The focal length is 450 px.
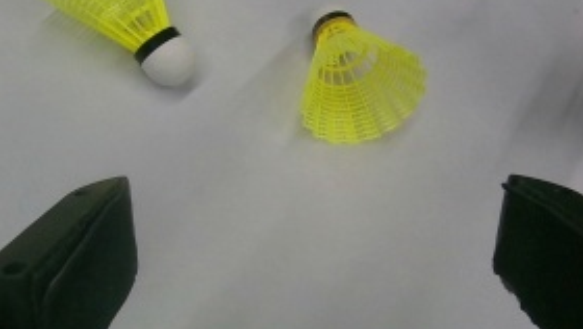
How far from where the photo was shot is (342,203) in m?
0.24

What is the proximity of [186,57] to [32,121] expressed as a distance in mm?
80

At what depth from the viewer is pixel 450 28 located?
320 mm

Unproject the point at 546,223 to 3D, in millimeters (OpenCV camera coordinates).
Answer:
(45, 10, 81)

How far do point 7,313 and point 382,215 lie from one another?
201mm

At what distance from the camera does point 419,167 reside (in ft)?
0.86

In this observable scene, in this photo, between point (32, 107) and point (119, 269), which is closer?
point (119, 269)

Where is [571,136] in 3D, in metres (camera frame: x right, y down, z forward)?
(0.185, -0.019, 0.306)

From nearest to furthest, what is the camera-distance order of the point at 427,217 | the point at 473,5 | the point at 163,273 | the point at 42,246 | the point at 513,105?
the point at 42,246
the point at 163,273
the point at 427,217
the point at 513,105
the point at 473,5

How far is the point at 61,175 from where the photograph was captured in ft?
0.67

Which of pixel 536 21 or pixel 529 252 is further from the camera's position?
pixel 536 21

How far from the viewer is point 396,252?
234 millimetres

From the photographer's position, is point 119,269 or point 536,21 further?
point 536,21

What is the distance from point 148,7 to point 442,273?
7.87 inches

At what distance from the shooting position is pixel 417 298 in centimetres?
22.7

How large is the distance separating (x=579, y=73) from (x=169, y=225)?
309 millimetres

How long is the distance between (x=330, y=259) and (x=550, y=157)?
0.17m

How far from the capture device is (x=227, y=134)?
237 mm

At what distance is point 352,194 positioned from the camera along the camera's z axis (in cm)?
24.2

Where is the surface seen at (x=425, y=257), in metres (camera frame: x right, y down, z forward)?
(0.070, 0.048, 0.238)

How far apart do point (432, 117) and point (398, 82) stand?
1.83 inches

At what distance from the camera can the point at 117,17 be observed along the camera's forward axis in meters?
0.21

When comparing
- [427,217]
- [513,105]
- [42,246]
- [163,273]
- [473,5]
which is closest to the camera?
[42,246]
